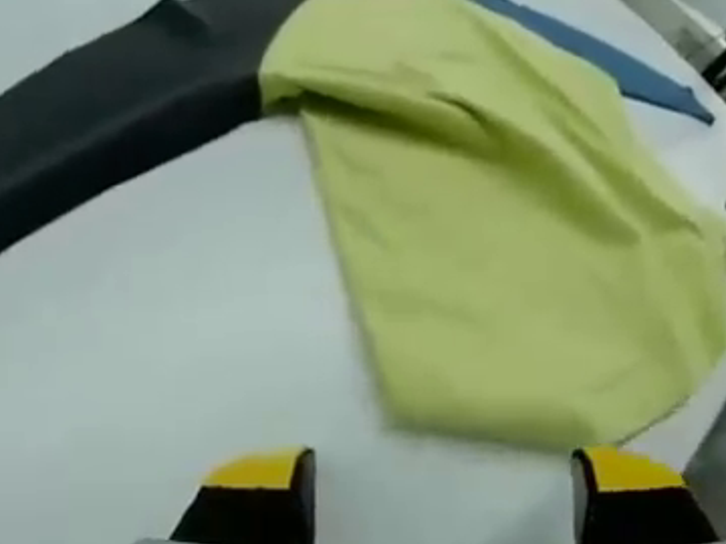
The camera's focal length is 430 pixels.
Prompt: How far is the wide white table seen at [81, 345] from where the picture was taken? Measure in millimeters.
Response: Looks like 127 mm.

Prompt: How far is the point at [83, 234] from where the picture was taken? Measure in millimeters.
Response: Looks like 147 mm.

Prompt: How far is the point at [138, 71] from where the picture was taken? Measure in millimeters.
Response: Looks like 190 mm.

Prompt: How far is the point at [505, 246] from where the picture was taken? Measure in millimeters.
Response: Looks like 190 mm.

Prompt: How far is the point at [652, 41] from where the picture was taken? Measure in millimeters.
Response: Looks like 560 mm.

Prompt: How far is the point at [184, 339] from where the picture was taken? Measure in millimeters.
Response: Looks like 139 mm.

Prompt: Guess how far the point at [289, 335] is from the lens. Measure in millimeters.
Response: 150 mm.

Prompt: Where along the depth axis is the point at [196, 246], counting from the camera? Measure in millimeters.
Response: About 158 mm.

